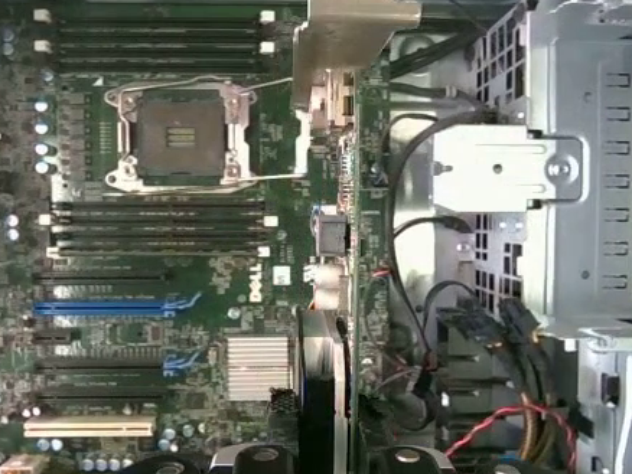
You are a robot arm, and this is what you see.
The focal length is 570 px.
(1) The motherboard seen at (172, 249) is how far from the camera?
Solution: From the lens, the motherboard seen at (172, 249) is about 38.5 cm away.
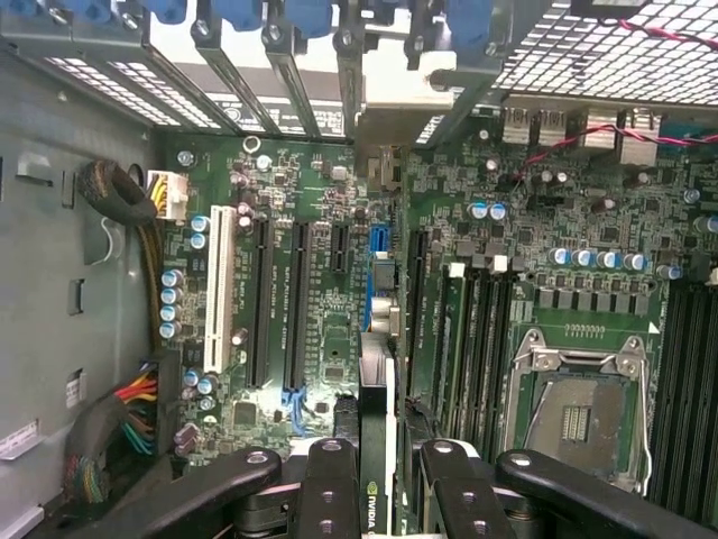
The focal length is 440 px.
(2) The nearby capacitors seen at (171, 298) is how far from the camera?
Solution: From the lens, the nearby capacitors seen at (171, 298) is about 23.1 cm away.
